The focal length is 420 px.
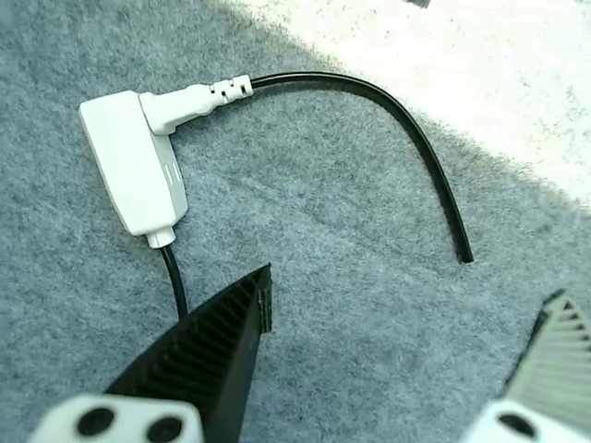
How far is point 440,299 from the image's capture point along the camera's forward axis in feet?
0.583

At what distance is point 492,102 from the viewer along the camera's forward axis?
15.8 centimetres

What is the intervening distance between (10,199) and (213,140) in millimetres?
91

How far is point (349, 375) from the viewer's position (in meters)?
0.189

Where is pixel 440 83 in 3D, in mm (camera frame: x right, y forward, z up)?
(54, 157, 52)

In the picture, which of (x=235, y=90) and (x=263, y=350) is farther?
(x=263, y=350)

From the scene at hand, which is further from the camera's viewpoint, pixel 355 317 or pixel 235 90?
pixel 355 317

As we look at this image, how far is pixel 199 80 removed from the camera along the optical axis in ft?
0.528

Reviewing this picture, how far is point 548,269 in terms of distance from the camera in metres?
0.172

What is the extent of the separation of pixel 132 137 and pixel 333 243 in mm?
87

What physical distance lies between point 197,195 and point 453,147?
0.341 feet

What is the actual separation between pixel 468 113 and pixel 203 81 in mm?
102

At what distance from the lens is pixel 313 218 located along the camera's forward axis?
172mm

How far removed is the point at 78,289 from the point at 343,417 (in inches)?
5.24

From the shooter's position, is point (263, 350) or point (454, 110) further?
point (263, 350)

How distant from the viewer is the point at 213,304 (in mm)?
112

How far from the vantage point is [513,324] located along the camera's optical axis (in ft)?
0.587

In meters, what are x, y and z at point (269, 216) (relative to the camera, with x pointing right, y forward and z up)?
(-0.011, 0.173, 0.002)

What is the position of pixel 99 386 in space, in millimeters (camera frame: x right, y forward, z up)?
(-92, 196, -77)

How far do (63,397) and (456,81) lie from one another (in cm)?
22.2

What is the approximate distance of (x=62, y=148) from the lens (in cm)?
17.0
